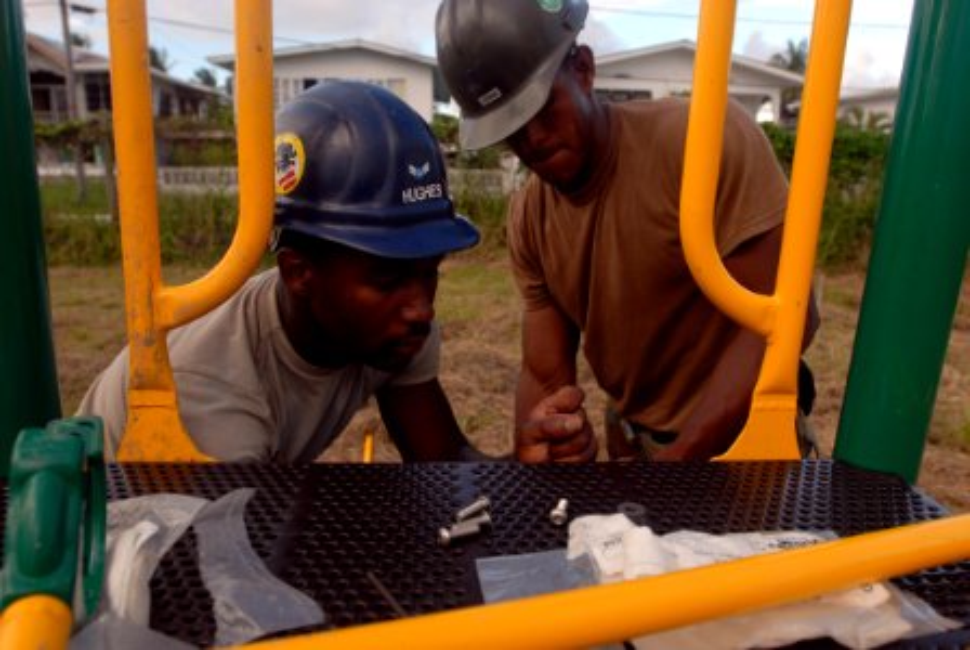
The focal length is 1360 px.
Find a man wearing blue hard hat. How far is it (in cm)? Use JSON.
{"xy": [328, 295], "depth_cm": 194.2}
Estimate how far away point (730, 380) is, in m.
2.05
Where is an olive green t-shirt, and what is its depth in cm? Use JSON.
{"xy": [256, 382], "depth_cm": 195.7}
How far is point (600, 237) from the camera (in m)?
2.21
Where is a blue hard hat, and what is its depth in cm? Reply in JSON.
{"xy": [364, 174], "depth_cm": 189.8}
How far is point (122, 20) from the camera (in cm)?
170.0
